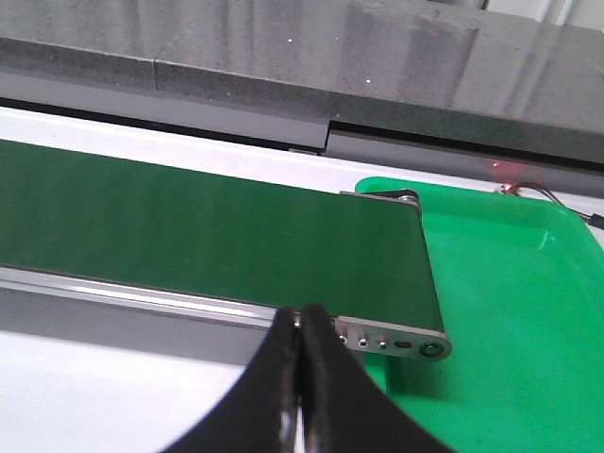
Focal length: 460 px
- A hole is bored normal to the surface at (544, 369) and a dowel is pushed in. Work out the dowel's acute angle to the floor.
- 89 deg
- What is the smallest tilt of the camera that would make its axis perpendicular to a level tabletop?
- 51 deg
